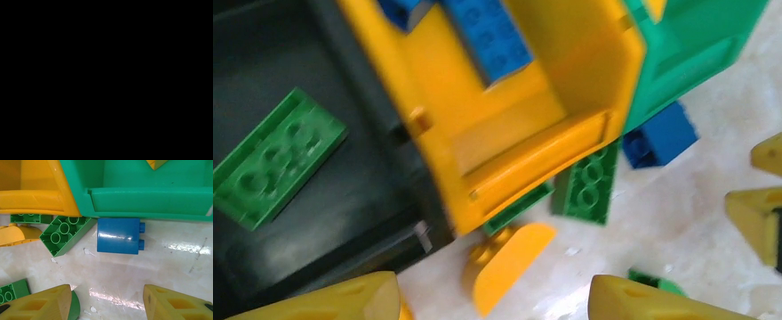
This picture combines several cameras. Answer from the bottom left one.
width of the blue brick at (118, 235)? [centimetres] 3.8 cm or so.
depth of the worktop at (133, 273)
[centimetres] Somewhere near 14.7 cm.
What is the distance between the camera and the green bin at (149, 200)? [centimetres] 10.0 cm or so.
